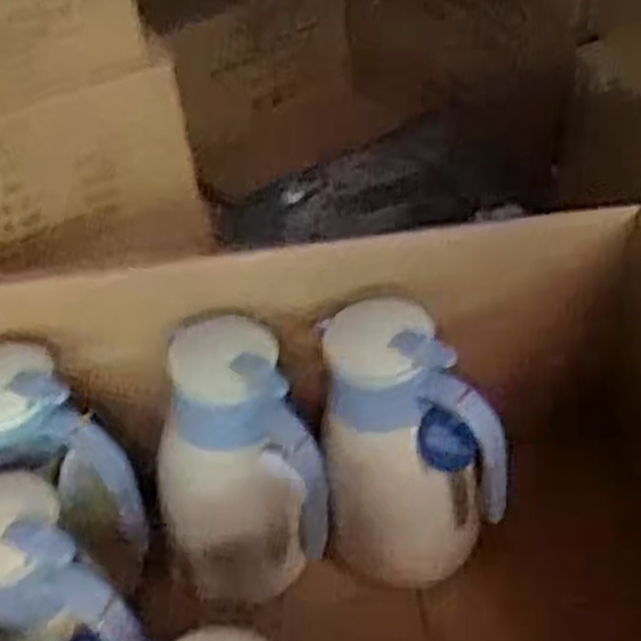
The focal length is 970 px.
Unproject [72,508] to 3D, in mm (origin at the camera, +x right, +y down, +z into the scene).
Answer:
(-209, 158, 831)

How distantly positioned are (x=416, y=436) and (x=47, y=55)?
1.835 ft

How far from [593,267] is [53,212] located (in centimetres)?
57.8

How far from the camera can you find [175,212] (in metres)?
1.161

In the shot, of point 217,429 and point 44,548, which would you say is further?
point 217,429

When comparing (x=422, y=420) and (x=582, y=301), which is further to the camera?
(x=582, y=301)

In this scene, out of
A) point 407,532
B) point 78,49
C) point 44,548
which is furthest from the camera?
point 78,49

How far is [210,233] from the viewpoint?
1.181m

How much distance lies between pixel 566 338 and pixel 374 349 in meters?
0.239

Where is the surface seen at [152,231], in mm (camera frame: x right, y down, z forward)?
(-201, -106, 1153)

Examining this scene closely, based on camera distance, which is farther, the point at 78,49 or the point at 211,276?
the point at 78,49

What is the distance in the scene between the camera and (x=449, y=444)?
2.596 ft

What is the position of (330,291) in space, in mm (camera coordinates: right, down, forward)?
(9, -26, 864)

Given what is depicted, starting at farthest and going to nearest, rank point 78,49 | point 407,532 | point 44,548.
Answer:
point 78,49
point 407,532
point 44,548

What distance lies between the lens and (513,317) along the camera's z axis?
92.1 cm

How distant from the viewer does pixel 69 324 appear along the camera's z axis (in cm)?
88.0

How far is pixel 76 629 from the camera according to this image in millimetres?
665

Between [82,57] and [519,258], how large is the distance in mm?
506

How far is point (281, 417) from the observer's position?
0.764 metres

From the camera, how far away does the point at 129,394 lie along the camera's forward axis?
922 millimetres

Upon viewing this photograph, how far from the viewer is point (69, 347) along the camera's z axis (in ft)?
2.946

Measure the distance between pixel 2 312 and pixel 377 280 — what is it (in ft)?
1.087

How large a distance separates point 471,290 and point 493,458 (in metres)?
0.162
